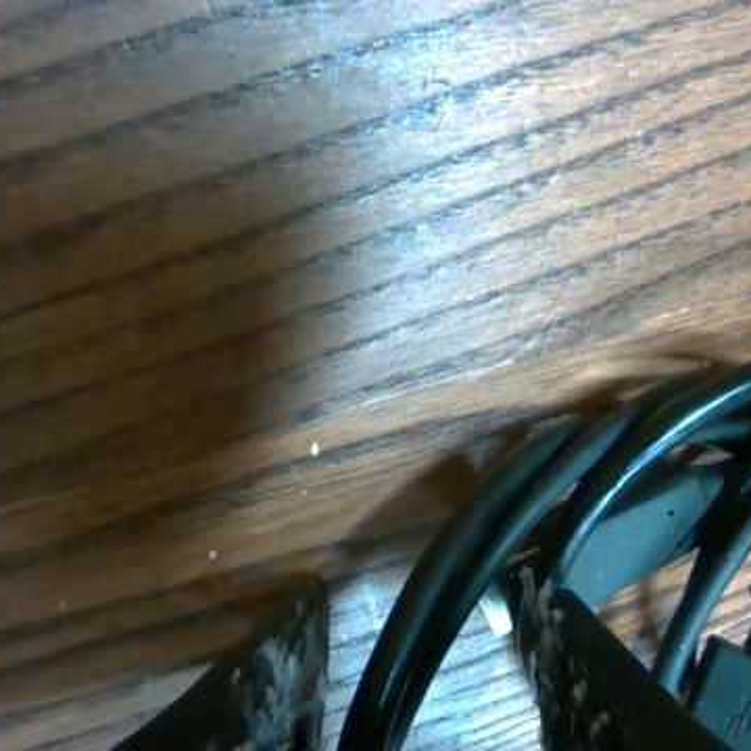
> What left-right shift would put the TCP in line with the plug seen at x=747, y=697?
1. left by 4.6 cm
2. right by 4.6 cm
2. right by 4.6 cm
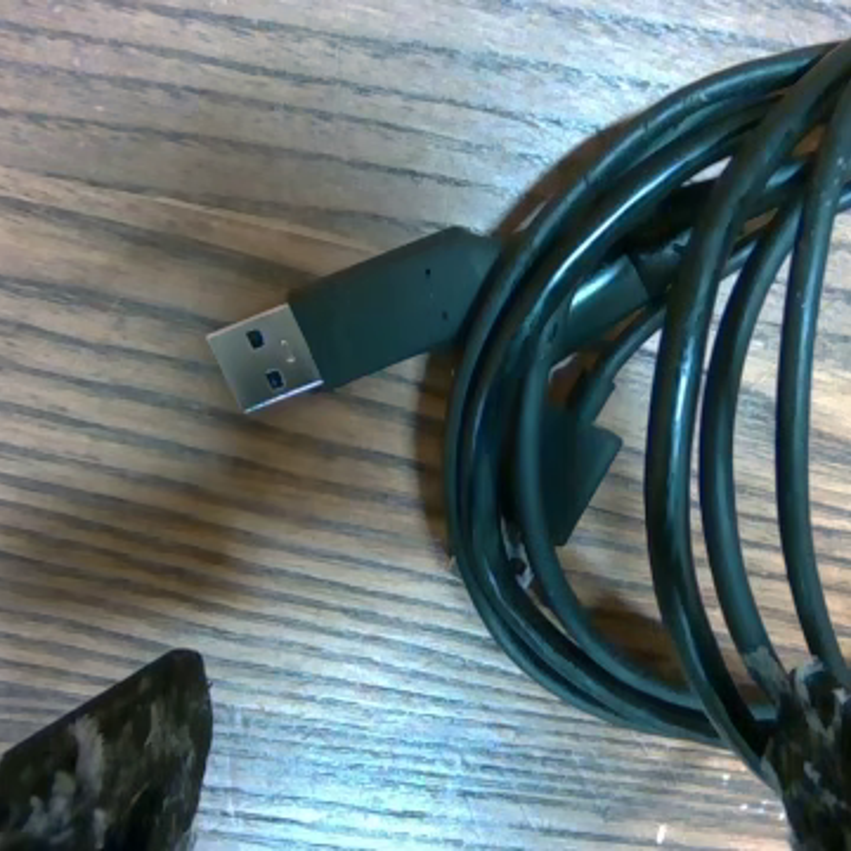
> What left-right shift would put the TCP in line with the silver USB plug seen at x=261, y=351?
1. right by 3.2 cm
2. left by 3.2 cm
2. left by 3.2 cm
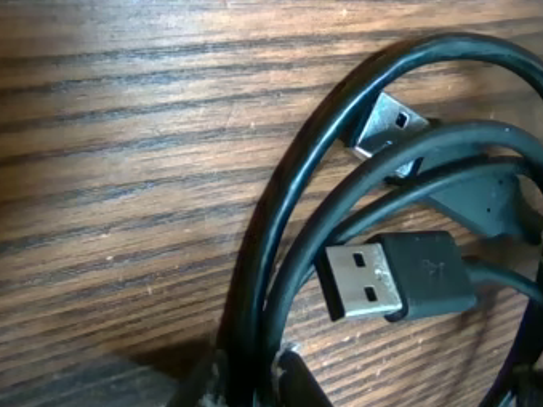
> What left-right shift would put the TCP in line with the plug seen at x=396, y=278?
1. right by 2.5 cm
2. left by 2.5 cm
1. right by 2.5 cm
